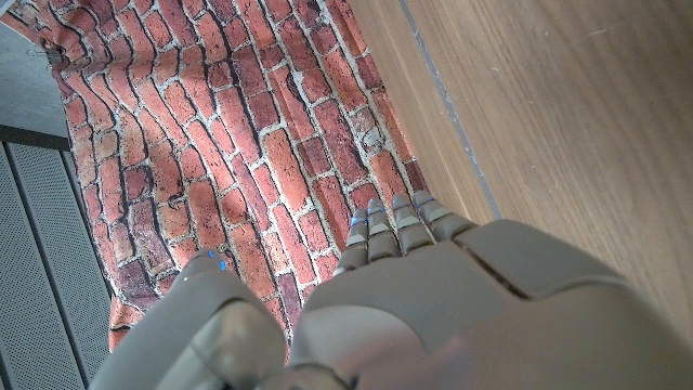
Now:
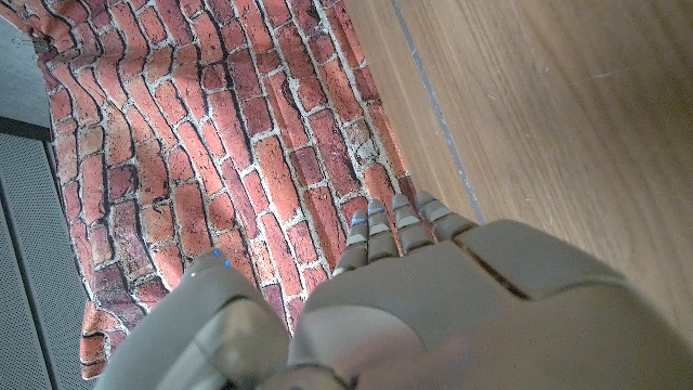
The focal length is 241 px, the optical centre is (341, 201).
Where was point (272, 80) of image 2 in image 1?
[276, 74]
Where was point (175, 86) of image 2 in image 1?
[183, 86]
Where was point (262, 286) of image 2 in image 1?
[276, 276]
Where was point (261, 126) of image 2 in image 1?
[268, 120]
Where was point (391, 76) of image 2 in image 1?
[394, 61]
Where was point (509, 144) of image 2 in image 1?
[513, 113]
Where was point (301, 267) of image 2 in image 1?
[313, 254]
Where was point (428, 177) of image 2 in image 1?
[435, 159]
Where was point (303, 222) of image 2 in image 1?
[313, 211]
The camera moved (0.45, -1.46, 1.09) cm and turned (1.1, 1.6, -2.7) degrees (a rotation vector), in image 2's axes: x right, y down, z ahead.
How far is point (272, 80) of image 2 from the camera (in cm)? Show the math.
In image 1: (276, 74)
Lens distortion: small, but non-square pixels can throw off triangulation
Depth by eye ≈ 59.5 cm
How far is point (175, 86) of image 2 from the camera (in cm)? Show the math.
In image 1: (183, 86)
Lens distortion: small, but non-square pixels can throw off triangulation
Depth by eye ≈ 60.6 cm
